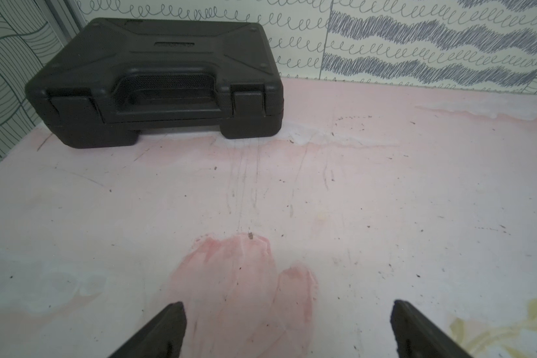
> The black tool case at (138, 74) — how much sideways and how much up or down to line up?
153 mm to the left, then 86 mm up
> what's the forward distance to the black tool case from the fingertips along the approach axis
about 190 mm
